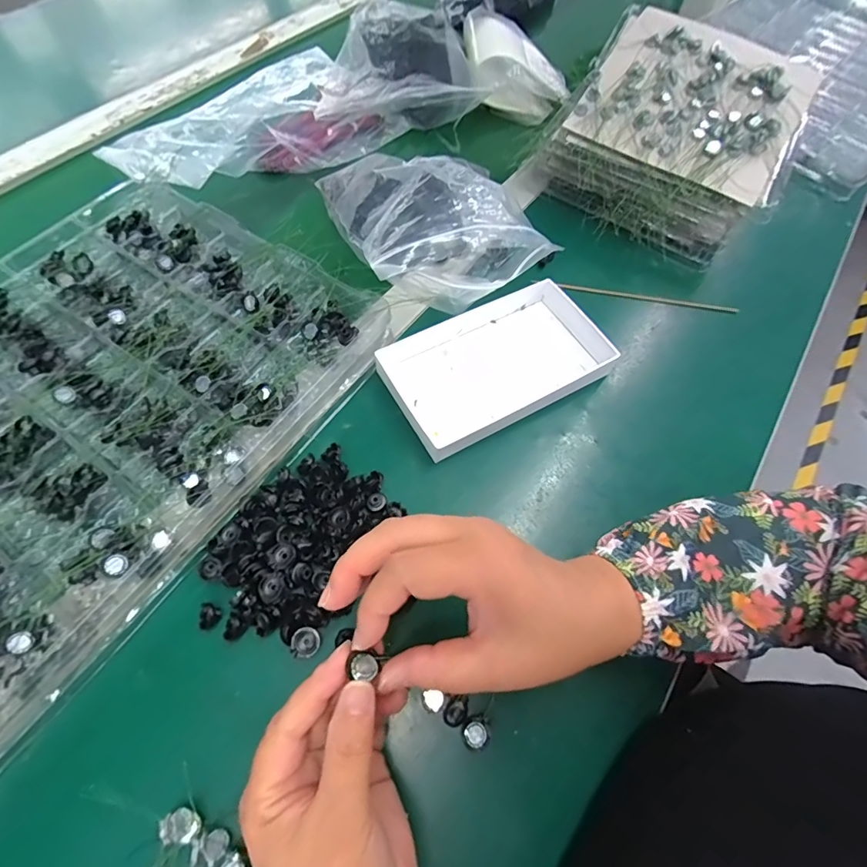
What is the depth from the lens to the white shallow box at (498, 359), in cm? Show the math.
Edges: (402, 412), (587, 316)
Actual span across the line of sight ≈ 17.5 cm
Apparent span = √((587 - 402)² + (412 - 316)²) = 208 px
Focal length ≈ 450 px
Distance from the camera = focal length × actual span / apparent span = 450 × 17.5 / 208 = 37.9 cm
